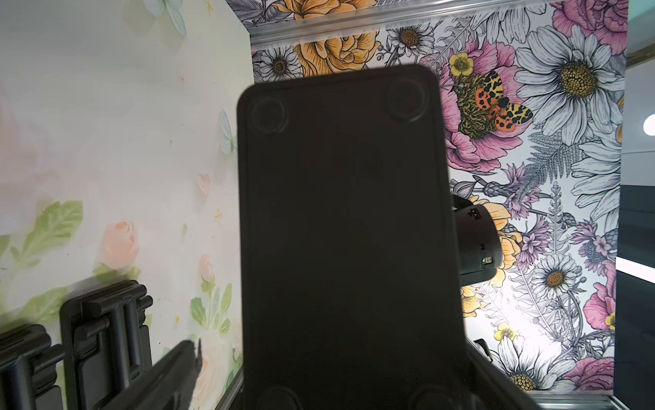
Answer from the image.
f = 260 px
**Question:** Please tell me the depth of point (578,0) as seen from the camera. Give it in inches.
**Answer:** 26.2

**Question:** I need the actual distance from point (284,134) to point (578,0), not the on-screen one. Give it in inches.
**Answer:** 38.7

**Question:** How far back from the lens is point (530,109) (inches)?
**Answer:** 27.6

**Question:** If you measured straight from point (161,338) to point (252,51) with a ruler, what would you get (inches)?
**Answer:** 27.4

